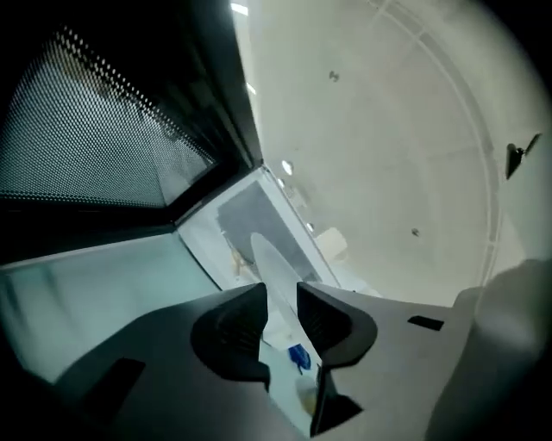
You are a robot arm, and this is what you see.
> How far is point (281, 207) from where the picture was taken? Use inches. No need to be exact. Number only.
10
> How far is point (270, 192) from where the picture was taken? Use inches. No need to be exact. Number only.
9
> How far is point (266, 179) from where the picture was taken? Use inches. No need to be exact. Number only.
9
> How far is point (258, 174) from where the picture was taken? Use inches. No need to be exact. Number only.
9
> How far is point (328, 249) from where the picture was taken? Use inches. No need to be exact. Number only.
16
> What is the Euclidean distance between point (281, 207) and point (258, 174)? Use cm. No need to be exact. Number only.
7
